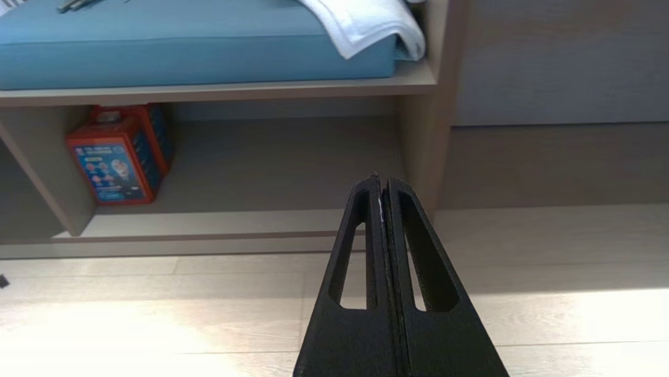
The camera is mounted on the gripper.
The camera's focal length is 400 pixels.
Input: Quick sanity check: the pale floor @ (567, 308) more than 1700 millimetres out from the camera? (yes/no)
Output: no
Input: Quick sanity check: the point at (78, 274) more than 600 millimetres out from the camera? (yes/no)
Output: yes
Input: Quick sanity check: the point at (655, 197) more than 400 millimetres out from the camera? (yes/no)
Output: yes
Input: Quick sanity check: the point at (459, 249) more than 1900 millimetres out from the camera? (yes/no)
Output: no
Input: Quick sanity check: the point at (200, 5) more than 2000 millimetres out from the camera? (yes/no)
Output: no
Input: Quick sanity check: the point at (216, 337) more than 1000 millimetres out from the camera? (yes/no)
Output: no
